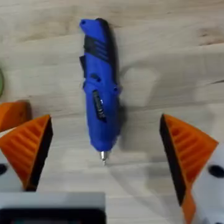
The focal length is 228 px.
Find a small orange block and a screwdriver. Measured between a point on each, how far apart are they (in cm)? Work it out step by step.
Small orange block: at (9, 116), depth ≈ 33.5 cm
Screwdriver: at (100, 87), depth ≈ 33.5 cm
Gap in the image plane ≈ 14.1 cm
Depth gap = 33.5 - 33.5 = 0.0 cm
Straight-line distance = sqrt(gap in the image plane^2 + depth gap^2) = sqrt(14.1^2 + 0.0^2) = 14.1 cm
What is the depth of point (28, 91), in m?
0.39
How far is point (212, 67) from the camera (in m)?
0.35
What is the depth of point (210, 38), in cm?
34.9
